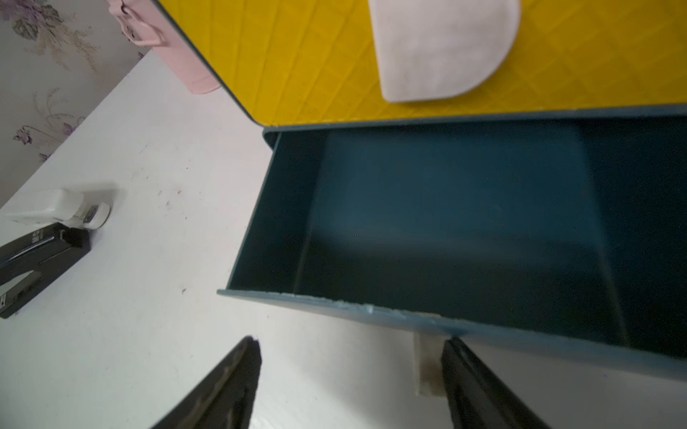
> Guess how far point (461,349) is from the lens. Tell me briefly.
Somewhere near 8.3cm.
> Which is the far one, point (525,252) or point (439,17)? Answer in a sentence.
The more distant is point (525,252).
> Depth reading at point (593,33)? Answer in a sentence.
That's 6.6cm.
